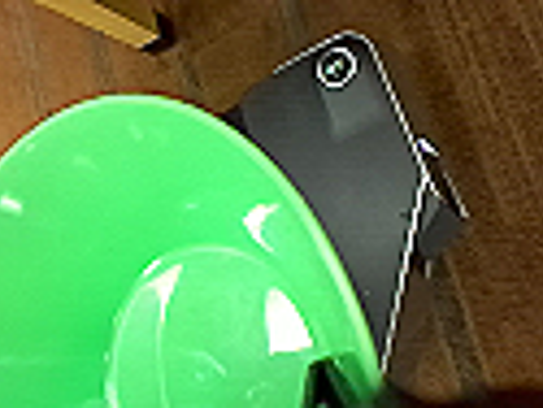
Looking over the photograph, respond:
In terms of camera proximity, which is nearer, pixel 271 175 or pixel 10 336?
pixel 271 175

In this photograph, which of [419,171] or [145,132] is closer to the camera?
[145,132]

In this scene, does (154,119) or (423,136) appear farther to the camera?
(423,136)

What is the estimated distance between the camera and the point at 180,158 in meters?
0.170

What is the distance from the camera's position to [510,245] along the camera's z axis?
0.680 meters

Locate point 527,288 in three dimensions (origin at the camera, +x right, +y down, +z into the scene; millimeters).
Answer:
(442, 147, 670)

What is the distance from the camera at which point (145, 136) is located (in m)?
0.168

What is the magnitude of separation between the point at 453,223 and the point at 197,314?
44.4 cm

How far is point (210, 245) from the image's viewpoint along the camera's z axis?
0.189 metres

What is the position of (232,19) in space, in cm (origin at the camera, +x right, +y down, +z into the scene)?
(-9.4, -44.7, 94.9)

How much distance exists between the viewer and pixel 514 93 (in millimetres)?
672

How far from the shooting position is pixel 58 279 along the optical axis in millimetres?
190

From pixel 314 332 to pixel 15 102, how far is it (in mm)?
1607

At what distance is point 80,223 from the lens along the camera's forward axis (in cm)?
18.7

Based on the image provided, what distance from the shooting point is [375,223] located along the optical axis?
0.503 metres

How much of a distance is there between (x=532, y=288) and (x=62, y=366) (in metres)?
0.729

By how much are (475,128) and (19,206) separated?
2.370 feet

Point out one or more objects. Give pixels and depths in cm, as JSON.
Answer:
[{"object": "light green bowl", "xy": [119, 271], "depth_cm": 19.7}]
